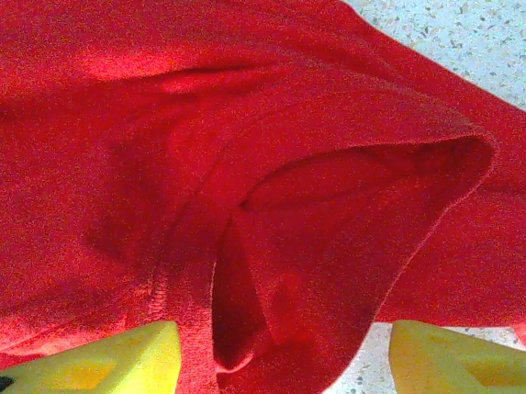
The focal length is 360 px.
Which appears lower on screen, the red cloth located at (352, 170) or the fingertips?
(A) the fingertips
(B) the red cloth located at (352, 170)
A

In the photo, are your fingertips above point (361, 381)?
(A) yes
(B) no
A

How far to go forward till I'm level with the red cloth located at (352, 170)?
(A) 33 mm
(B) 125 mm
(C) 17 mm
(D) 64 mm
D

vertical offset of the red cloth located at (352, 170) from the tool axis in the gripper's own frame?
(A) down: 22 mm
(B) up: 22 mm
B

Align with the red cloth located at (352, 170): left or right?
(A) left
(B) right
B

